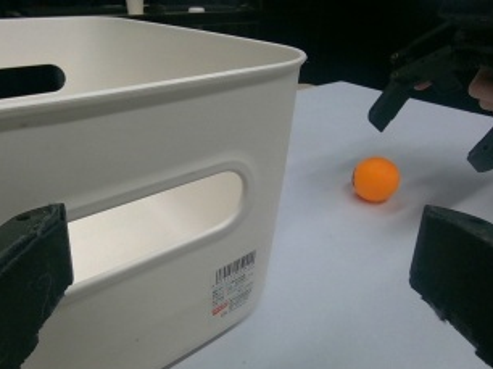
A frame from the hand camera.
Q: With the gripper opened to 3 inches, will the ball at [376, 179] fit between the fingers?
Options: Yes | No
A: Yes
